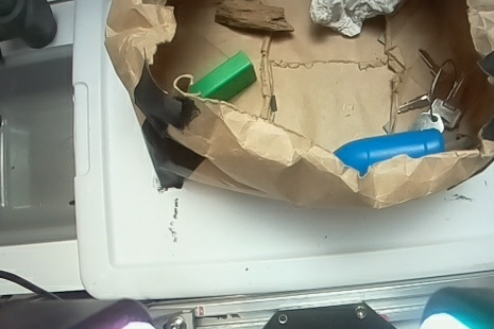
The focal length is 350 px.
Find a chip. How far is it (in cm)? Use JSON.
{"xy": [252, 14], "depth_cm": 30.0}
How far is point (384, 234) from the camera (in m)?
0.294
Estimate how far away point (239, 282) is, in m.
0.294
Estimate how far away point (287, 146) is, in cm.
18.6
